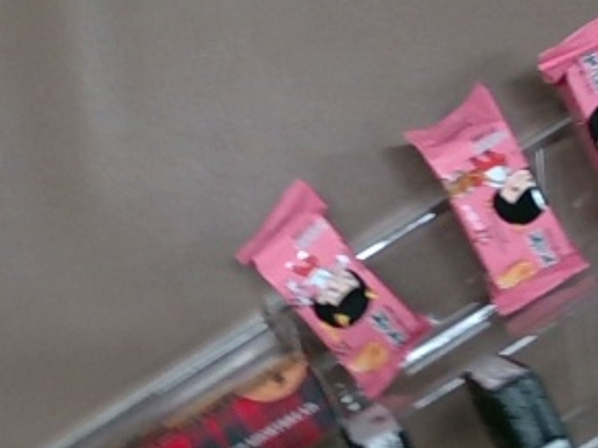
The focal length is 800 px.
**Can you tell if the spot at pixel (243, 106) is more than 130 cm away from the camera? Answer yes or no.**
No

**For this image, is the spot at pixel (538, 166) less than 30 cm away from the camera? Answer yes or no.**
No

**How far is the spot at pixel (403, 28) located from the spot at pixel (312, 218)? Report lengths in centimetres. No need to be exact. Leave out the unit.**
15

